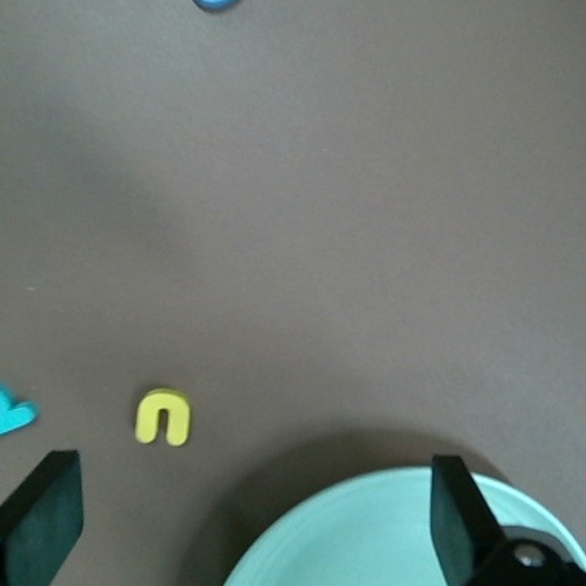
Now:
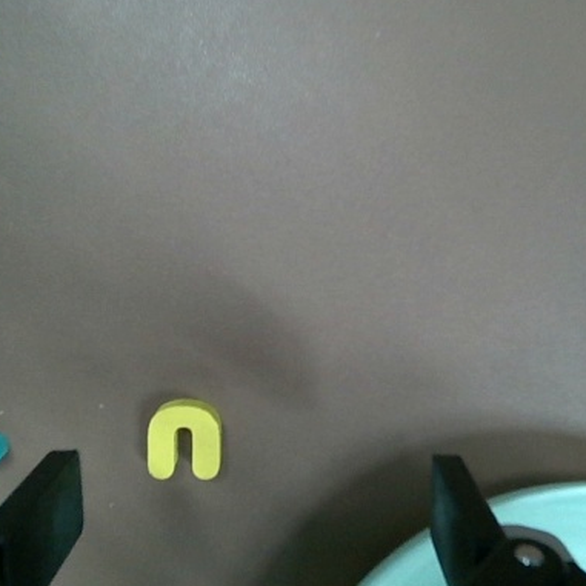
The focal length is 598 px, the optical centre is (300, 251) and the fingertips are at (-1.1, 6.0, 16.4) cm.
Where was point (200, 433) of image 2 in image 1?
[175, 413]
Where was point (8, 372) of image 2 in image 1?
[43, 359]
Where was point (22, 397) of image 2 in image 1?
[51, 377]
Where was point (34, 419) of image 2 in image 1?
[58, 393]
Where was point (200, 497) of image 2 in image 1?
[170, 458]
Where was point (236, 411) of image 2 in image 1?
[202, 399]
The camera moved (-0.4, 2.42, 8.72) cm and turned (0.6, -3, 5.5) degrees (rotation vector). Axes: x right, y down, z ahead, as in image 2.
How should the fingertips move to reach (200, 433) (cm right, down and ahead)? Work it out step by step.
Same point in image 1: (175, 413)
Lens distortion: small
Corrected for the turn = (175, 413) rotated by (-0.6, 3, -5.5) degrees = (223, 428)
Parallax in x = 223 - 200 = 23 px
Pixels from centre = 223 - 300 = -77 px
Depth = (focal length × move right - pixels from centre × move ahead) / parallax = (598 × (-0.4) - (-77) × 8.72) / 23 = (-239.2 - (-671.44)) / 23 = 432.24 / 23 = 18.8 cm
Right of the camera = (x - centre x) × depth / focal length = (200 - 300) × 18.8 / 598 = -3.1 cm
Down from the camera = (y - centre y) × depth / focal length = (433 - 251) × 18.8 / 598 = 5.7 cm
Offset = (right, down, depth) - fingertips = (-3.1, 5.7, 18.8) - (-1.1, 6.0, 16.4) = (-2.0, -0.3, 2.4) cm
If I closed now, would that point be between the fingertips? no
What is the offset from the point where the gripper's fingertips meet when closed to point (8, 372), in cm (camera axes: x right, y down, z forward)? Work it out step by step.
Same point in image 1: (43, 359)
Lens distortion: small
Corrected for the turn = (43, 359) rotated by (-0.6, 3, -5.5) degrees = (90, 385)
Parallax in x = 90 - 8 = 82 px
Pixels from centre = 90 - 300 = -210 px
Depth = (focal length × move right - pixels from centre × move ahead) / parallax = (598 × (-0.4) - (-210) × 8.72) / 82 = (-239.2 - (-1831.2)) / 82 = 1592 / 82 = 19.4 cm
Right of the camera = (x - centre x) × depth / focal length = (8 - 300) × 19.4 / 598 = -9.5 cm
Down from the camera = (y - centre y) × depth / focal length = (372 - 251) × 19.4 / 598 = 3.9 cm
Offset = (right, down, depth) - fingertips = (-9.5, 3.9, 19.4) - (-1.1, 6.0, 16.4) = (-8.4, -2.1, 3.0) cm
If I closed now, would that point be between the fingertips? no
